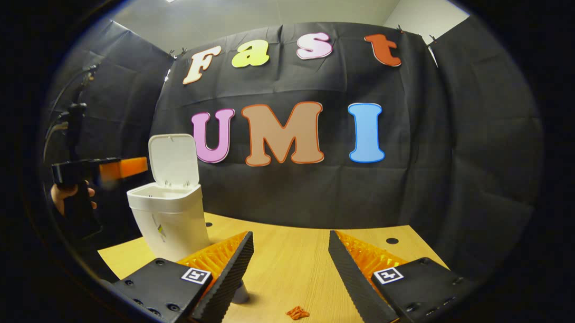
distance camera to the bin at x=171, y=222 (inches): 12.8
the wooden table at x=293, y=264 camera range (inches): 17.9
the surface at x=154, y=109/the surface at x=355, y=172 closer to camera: surface at x=355, y=172
